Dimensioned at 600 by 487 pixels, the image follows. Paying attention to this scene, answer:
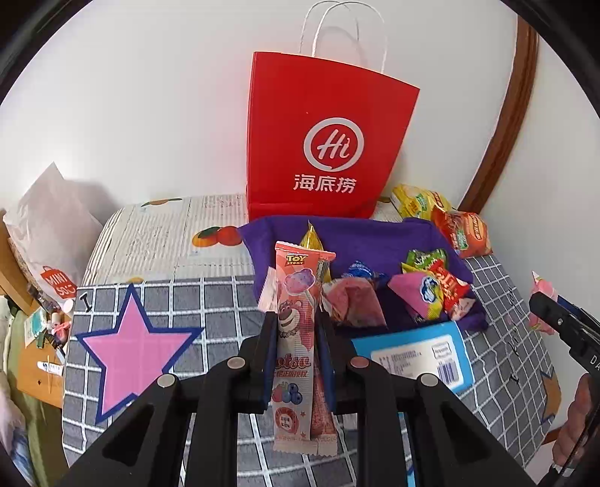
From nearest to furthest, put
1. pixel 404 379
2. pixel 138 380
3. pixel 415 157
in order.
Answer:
pixel 404 379
pixel 138 380
pixel 415 157

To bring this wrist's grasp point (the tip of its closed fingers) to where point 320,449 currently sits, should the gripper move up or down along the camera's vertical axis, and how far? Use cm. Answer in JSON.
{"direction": "down", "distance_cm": 5.6}

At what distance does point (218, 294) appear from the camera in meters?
0.278

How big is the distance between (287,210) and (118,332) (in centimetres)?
30.3

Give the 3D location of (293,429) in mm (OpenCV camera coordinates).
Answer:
(-1, 78, 86)

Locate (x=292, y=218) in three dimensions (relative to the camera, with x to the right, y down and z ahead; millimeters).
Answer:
(-5, -63, 344)

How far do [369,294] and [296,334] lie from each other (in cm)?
16.1

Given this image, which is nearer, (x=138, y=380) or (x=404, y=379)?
(x=404, y=379)

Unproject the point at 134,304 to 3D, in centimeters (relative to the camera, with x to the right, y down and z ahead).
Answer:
(-20.9, 5.7, 24.2)

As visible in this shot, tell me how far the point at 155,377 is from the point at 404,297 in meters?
0.306

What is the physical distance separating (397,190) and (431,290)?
0.293 m

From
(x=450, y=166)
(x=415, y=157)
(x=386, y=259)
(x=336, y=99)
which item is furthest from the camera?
(x=450, y=166)

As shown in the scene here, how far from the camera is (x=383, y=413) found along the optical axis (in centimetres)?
5.2

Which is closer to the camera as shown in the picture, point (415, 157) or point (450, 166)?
point (415, 157)

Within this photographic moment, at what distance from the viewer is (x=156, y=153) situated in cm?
32.7

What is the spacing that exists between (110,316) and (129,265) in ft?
0.296

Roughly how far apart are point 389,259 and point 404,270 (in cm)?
3.2

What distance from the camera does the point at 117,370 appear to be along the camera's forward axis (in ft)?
0.611

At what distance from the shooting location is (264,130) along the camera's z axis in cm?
24.8

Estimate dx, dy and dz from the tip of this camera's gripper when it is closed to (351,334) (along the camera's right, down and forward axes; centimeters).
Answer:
(6.7, 5.4, 13.2)

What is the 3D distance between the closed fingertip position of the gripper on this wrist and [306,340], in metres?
0.024

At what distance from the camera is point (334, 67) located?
0.192 meters

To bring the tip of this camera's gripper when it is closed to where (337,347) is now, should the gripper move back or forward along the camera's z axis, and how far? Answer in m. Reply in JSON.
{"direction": "back", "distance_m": 0.043}

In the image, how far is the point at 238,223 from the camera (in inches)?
14.91

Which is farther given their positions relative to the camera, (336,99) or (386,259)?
(386,259)

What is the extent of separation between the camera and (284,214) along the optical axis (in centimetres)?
35.7

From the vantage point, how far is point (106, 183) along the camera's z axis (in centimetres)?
32.4
